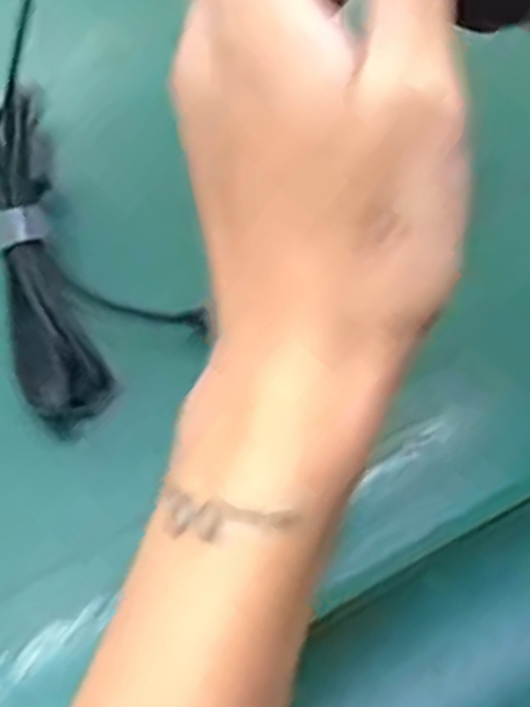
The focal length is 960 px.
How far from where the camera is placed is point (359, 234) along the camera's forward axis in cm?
21.0

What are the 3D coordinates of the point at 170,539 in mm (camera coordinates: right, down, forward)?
(-22, 43, 224)

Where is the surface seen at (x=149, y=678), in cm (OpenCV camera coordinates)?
(-2.6, 7.1, 21.5)

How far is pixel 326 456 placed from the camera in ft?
0.700

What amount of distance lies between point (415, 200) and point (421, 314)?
2.5cm

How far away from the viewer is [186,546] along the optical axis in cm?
21.9

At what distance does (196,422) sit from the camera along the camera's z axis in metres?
0.229

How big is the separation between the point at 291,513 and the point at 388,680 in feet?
0.347

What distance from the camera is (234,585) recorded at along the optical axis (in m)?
0.210

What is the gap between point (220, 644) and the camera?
20.9 cm

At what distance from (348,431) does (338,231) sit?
44mm

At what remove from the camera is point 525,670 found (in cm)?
29.3

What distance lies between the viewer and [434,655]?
295 mm

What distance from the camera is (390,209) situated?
208mm

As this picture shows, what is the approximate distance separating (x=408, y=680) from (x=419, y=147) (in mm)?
164

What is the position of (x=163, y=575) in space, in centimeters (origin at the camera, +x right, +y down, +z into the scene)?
(-2.3, 5.0, 22.3)

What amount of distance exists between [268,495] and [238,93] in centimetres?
8.9
